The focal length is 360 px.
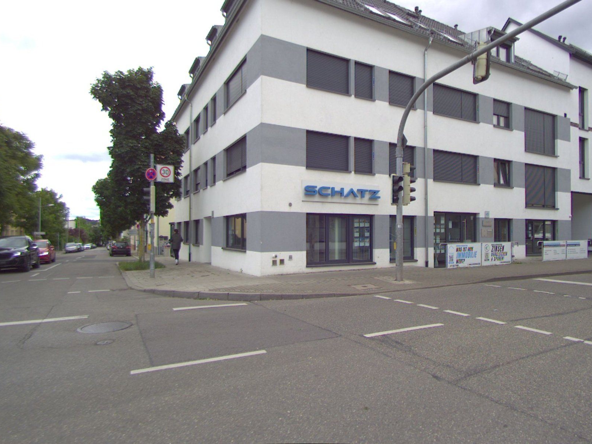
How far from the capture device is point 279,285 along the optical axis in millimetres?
9140

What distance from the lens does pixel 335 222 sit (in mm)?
13539

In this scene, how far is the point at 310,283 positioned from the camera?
30.8ft

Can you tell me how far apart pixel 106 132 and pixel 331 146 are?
11069 mm

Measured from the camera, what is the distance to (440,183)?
1549 centimetres

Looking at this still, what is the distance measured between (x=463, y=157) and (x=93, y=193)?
46857mm

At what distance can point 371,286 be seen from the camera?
9499 millimetres

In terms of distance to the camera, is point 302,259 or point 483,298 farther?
point 302,259

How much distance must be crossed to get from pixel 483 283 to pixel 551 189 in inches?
523

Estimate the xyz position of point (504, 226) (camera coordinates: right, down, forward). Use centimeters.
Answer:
(1048, 21, 1788)

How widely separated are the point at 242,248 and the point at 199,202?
7.04 meters

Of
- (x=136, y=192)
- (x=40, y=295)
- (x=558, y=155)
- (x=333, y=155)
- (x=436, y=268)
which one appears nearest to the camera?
(x=40, y=295)

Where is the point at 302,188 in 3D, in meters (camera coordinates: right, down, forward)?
(0.22, -1.11, 12.45)

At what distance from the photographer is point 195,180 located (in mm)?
21072

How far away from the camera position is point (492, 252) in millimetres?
15073

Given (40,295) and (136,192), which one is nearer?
(40,295)

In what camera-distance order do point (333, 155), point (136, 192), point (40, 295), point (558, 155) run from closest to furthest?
point (40, 295)
point (333, 155)
point (136, 192)
point (558, 155)

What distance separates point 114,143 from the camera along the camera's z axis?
1733 cm

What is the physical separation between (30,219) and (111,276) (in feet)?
172

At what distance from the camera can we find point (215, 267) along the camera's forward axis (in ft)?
47.1

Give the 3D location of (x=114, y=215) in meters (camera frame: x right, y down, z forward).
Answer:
(-22.87, -0.73, 46.94)

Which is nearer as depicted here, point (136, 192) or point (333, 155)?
point (333, 155)

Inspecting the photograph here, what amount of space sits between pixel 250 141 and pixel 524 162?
14768 millimetres
